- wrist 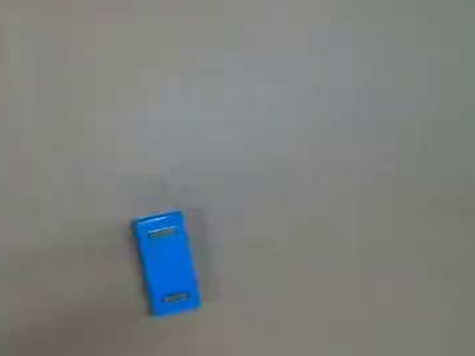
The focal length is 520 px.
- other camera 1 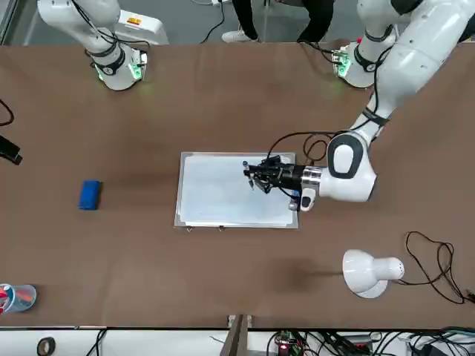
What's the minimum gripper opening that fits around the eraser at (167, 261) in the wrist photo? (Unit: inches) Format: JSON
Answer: {"estimate_in": 2.3}
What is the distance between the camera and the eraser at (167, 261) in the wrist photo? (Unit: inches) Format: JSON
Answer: {"estimate_in": 21.9}
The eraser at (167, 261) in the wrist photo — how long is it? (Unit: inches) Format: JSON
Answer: {"estimate_in": 4.3}
